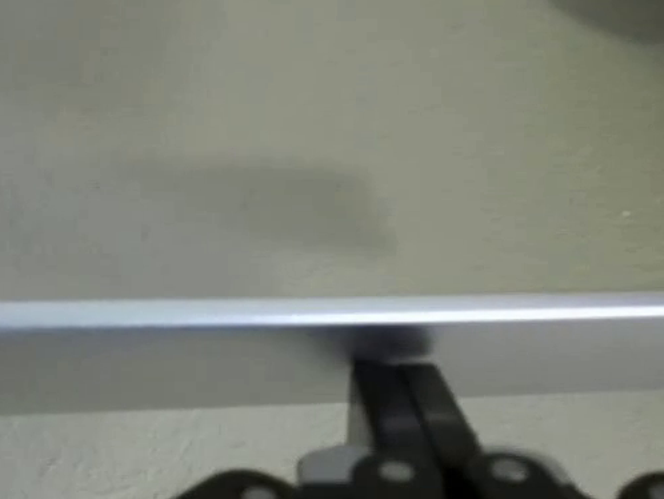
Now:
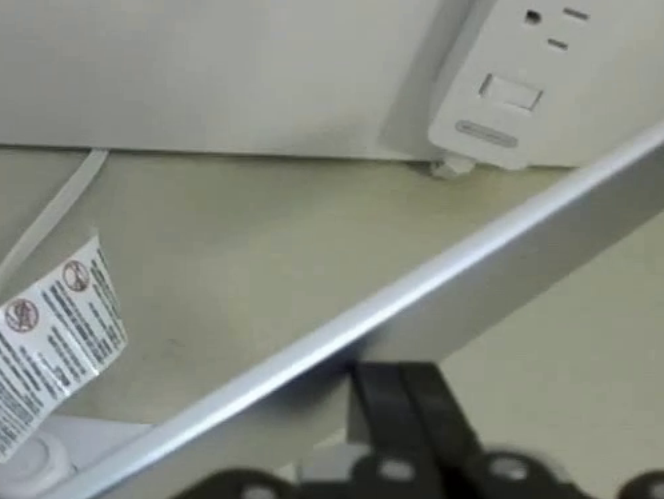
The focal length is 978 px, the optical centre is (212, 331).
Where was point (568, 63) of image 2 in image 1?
out of view
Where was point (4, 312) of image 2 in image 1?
out of view
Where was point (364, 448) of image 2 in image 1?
on the gripper
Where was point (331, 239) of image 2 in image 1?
out of view
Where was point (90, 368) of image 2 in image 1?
out of view
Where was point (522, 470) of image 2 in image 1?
on the gripper
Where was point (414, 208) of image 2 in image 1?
out of view
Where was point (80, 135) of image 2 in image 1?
out of view
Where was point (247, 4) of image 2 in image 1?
out of view
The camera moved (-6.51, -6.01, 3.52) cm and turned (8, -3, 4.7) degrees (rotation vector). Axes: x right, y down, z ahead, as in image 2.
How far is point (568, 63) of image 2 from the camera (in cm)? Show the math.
In image 1: out of view, so can't triangulate
Estimated depth ≈ 34.7 cm
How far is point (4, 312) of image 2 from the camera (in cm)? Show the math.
In image 1: out of view, so can't triangulate
Estimated depth ≈ 33.1 cm
